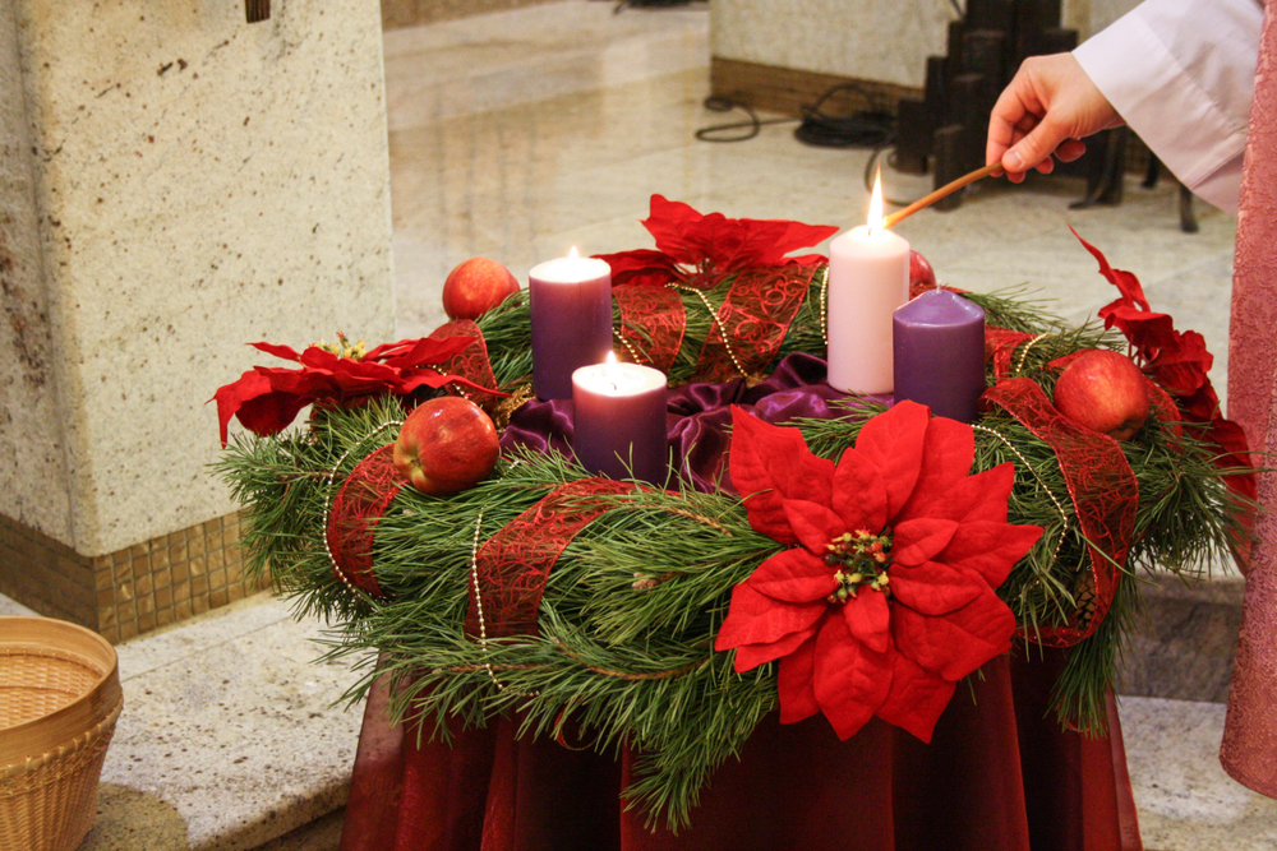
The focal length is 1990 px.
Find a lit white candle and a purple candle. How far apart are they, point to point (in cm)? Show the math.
Lit white candle: pixel (866, 303), depth ≈ 156.8 cm
Purple candle: pixel (568, 320), depth ≈ 158.5 cm
Gap across the image ≈ 23.5 cm
Depth gap = 158.5 - 156.8 = 1.7 cm
Straight-line distance = sqrt(gap across the image^2 + depth gap^2) = sqrt(23.5^2 + 1.7^2) = 23.6 cm
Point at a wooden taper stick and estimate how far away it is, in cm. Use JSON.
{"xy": [940, 194], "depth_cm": 158.2}
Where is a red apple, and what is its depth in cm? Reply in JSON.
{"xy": [446, 445], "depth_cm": 141.6}
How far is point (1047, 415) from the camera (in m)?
1.456
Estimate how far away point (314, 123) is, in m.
2.106
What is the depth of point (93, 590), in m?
2.060
